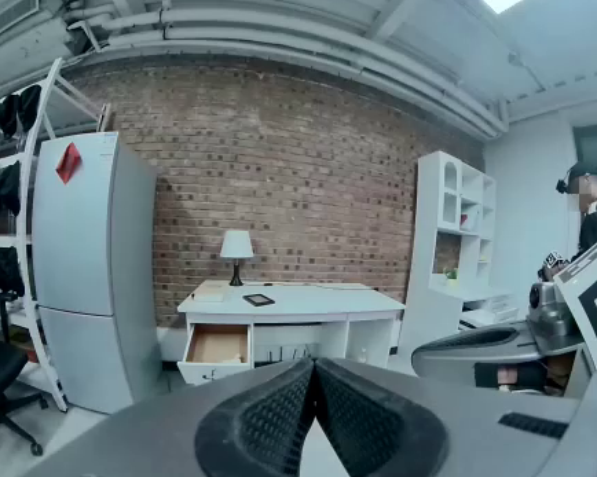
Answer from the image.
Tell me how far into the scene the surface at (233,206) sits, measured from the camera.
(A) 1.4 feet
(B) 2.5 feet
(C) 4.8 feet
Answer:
C
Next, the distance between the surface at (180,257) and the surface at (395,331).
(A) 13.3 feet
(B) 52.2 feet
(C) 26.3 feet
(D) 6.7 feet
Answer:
D
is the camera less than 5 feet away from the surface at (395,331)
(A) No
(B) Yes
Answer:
A
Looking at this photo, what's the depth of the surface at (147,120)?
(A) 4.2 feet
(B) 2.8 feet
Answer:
A
